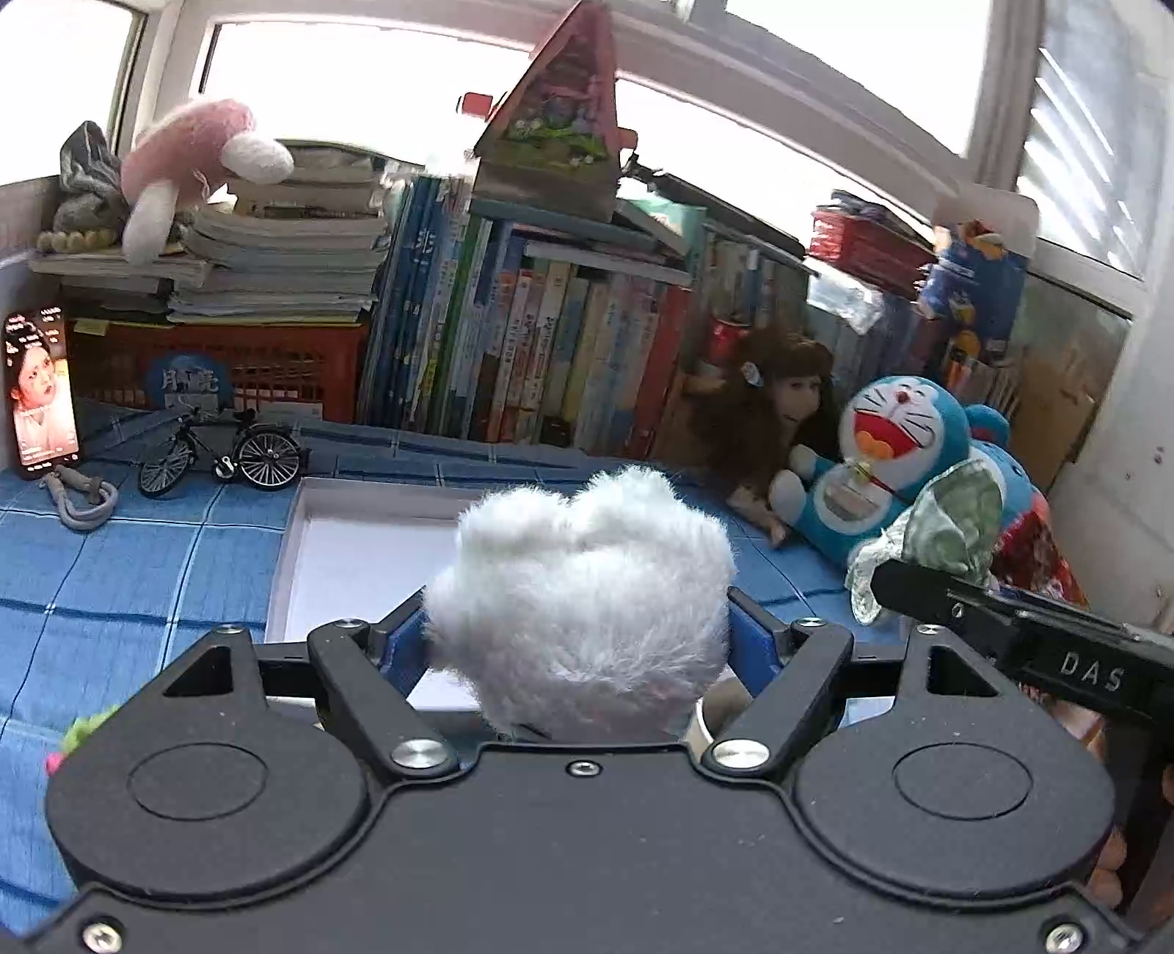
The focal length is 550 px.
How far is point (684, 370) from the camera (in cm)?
68.5
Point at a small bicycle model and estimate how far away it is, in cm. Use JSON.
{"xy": [221, 456], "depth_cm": 44.3}
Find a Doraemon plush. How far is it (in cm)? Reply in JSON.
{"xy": [881, 456], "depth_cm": 54.3}
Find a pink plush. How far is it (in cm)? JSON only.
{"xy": [191, 162], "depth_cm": 35.6}
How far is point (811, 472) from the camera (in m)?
0.631
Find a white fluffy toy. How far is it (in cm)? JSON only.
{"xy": [588, 588], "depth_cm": 12.4}
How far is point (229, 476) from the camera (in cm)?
43.8
